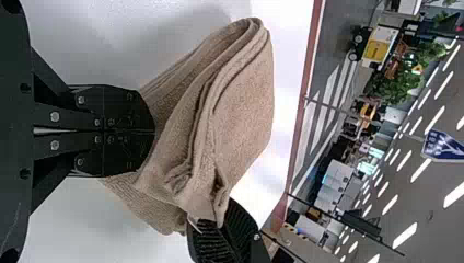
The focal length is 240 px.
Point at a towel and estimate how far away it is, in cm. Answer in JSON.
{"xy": [208, 99], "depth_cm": 20.1}
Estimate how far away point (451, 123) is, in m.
5.17
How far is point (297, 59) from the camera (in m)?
0.50
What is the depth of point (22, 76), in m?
0.10
